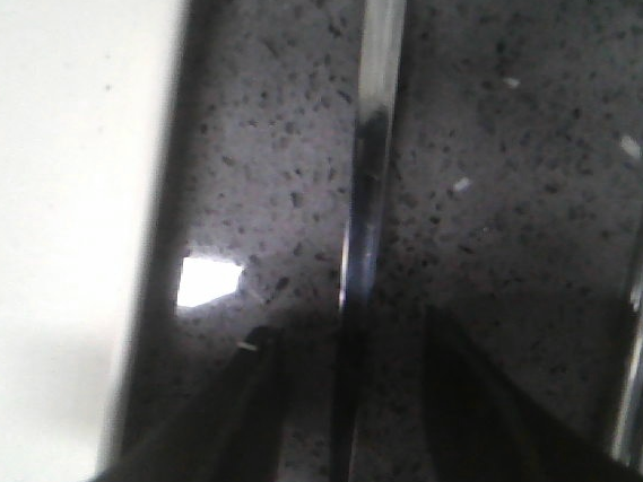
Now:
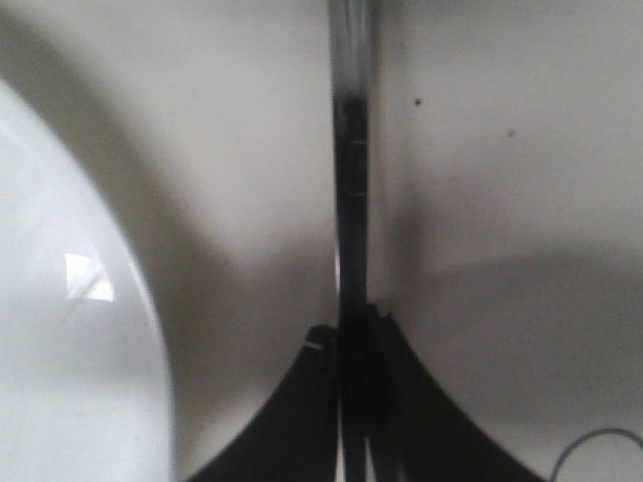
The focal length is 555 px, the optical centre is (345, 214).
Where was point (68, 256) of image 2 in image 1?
out of view
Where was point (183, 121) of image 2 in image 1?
out of view
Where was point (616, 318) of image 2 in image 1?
out of view
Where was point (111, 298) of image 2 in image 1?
out of view
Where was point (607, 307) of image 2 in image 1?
out of view
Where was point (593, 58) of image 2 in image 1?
out of view
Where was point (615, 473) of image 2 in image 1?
out of view
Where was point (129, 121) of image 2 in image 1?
out of view
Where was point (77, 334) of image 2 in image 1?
out of view
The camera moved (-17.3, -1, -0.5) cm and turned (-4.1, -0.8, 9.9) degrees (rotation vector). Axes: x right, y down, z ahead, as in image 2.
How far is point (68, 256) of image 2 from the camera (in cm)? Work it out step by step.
In image 1: out of view, so can't triangulate
Depth ≈ 11.9 cm
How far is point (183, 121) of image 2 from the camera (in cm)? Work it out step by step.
In image 1: out of view, so can't triangulate
Depth ≈ 12.0 cm
